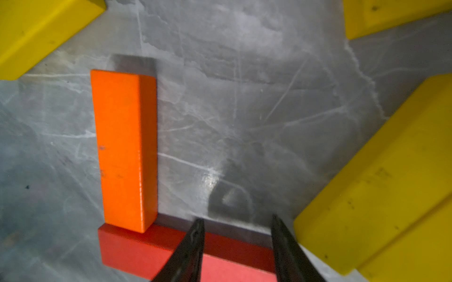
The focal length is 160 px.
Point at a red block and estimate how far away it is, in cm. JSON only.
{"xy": [135, 253], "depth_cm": 10.4}
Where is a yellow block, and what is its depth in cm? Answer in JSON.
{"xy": [371, 16], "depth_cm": 5.7}
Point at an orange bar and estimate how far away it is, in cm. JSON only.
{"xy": [124, 93], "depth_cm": 8.1}
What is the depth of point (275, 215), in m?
0.096
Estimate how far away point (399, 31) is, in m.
0.067
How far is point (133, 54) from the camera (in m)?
0.091
